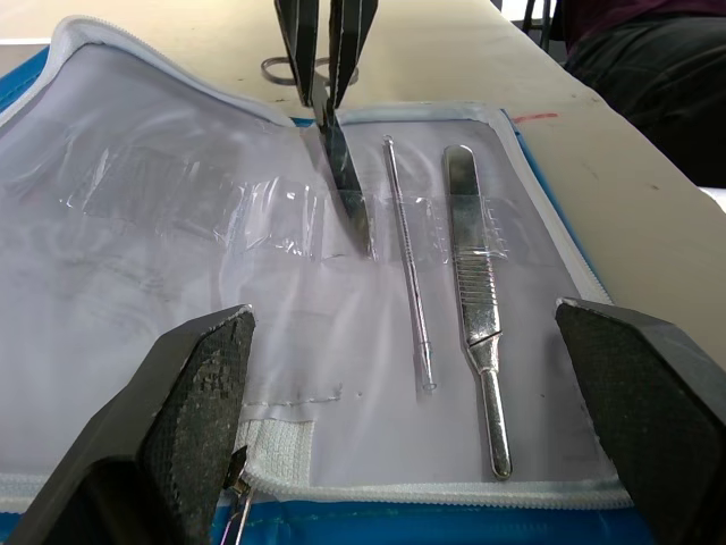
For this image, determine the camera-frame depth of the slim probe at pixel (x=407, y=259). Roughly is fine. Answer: The depth is 12 centimetres.
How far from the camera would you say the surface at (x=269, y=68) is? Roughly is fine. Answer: The camera is 24 centimetres from the surface at (x=269, y=68).
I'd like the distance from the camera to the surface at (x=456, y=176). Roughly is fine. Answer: The depth is 14 centimetres.
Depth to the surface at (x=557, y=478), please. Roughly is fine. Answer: I'd say 8 centimetres.
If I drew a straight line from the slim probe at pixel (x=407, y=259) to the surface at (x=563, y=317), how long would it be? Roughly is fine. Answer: roughly 4 centimetres
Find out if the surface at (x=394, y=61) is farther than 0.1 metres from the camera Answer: yes
